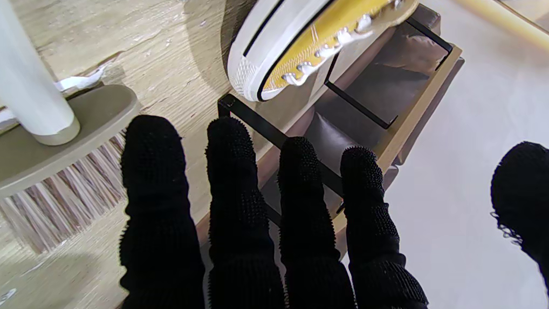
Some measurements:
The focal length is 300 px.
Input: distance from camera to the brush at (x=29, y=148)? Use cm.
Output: 14.1 cm.
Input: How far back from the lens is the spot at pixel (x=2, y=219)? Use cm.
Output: 17.4 cm.
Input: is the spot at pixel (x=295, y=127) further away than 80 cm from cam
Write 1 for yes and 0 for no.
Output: 0
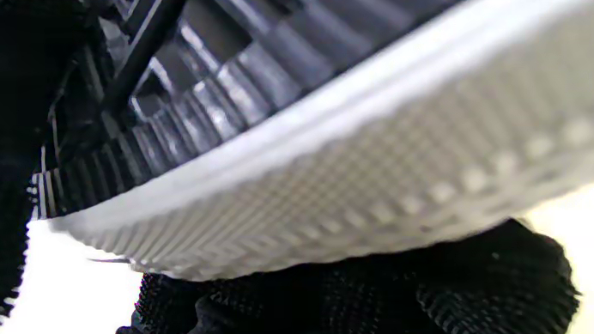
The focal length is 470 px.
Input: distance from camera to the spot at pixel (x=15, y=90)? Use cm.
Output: 6.7 cm.
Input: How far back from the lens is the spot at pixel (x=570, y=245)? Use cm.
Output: 27.9 cm.
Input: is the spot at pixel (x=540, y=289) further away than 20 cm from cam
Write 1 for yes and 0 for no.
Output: 0
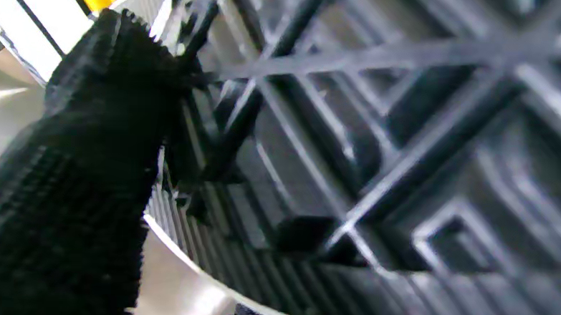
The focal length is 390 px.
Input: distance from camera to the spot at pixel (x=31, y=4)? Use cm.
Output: 16.9 cm.
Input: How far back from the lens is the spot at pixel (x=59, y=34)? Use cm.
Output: 17.7 cm.
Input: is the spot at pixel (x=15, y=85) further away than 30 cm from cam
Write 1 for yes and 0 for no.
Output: 1
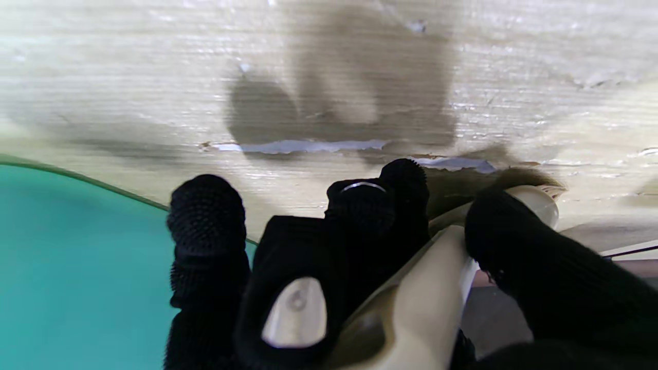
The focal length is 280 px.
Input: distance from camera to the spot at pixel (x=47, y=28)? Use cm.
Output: 6.2 cm.
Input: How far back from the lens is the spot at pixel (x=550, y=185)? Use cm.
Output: 15.1 cm.
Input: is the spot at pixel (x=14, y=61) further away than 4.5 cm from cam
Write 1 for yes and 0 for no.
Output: 1
